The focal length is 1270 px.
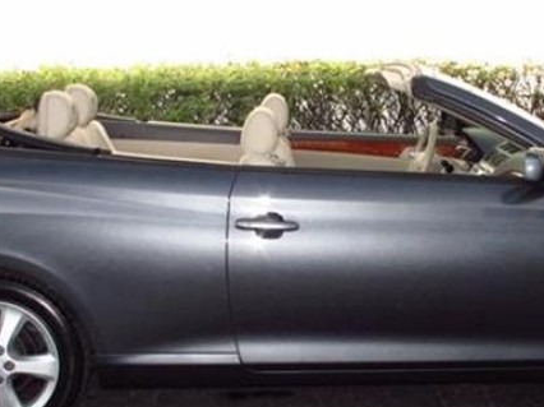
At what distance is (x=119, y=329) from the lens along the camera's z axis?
4865 millimetres

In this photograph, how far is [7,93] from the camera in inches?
346

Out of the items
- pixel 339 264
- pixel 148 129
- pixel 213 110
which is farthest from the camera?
pixel 213 110

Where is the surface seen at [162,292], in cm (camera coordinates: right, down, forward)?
(-41, 34, 485)

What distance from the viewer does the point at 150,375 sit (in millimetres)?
4899

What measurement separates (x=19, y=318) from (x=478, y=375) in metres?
1.78

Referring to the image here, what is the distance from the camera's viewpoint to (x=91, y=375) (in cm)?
528

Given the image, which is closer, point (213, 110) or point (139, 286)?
point (139, 286)

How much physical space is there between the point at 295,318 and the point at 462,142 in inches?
60.5

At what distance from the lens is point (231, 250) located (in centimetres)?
483

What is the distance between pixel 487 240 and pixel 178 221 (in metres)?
1.19

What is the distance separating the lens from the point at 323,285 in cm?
484

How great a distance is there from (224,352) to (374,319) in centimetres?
59

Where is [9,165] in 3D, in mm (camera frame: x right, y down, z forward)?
(-1024, -149, 5010)

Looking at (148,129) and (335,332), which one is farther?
(148,129)

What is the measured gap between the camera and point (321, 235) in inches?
191

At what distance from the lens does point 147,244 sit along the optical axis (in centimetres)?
484

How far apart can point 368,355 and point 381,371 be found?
3.2 inches

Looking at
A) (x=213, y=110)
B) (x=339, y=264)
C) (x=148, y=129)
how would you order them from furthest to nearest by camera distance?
(x=213, y=110)
(x=148, y=129)
(x=339, y=264)

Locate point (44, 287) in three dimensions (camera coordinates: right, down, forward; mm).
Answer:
(-867, 322, 4868)

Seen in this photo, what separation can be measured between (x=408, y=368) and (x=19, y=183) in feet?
5.45

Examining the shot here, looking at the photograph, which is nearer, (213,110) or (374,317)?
(374,317)

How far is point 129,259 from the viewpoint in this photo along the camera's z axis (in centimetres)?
484
